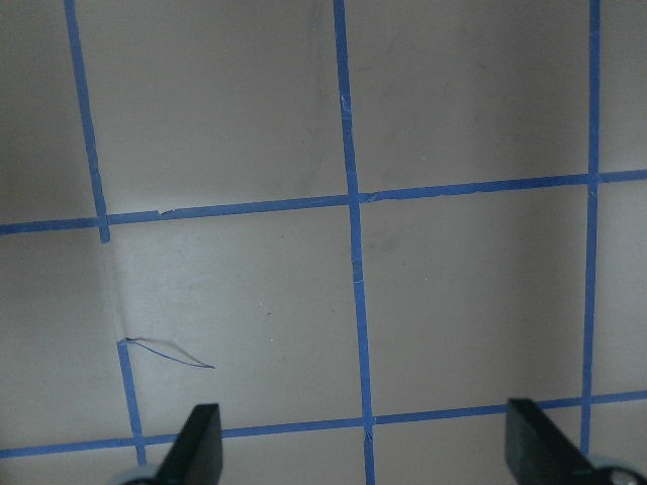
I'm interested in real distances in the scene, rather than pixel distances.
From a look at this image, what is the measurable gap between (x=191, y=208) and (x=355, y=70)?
205mm

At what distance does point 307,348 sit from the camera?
48.7cm

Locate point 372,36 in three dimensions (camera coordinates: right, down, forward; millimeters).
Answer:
(40, -187, 432)

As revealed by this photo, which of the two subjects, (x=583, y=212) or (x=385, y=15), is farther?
(x=583, y=212)

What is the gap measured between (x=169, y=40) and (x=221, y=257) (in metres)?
0.207

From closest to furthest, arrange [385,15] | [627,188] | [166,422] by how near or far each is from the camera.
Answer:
[385,15] < [627,188] < [166,422]

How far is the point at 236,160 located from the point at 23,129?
20.1cm

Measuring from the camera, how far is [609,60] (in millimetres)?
442

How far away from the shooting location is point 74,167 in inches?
17.56

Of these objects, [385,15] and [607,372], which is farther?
[607,372]

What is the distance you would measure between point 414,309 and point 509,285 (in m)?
0.100

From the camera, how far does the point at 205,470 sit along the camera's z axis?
0.127 metres

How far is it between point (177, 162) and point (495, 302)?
349mm

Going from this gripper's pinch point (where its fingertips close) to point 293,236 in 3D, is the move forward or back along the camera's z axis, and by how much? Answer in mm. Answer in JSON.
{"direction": "forward", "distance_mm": 305}

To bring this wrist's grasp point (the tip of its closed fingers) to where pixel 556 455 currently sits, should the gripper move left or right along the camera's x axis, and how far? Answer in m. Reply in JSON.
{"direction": "right", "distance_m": 0.045}

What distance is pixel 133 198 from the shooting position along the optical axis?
1.487 ft

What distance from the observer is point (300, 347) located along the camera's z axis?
0.487 metres

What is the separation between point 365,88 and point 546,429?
0.372 metres

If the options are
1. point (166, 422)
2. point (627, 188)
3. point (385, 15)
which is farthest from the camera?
point (166, 422)

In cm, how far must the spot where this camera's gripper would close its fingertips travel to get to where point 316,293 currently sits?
31.8

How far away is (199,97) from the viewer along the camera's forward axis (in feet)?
1.436

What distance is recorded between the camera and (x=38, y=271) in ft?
1.522

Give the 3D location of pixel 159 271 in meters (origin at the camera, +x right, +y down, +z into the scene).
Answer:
(-0.170, 0.032, 0.467)

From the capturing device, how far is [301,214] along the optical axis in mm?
461

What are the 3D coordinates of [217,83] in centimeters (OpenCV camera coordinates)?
(-10.4, -14.6, 43.6)

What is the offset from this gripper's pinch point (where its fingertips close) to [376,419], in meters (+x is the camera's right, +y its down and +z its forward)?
(0.040, 0.135, 0.345)

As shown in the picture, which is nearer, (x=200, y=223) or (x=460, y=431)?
(x=200, y=223)
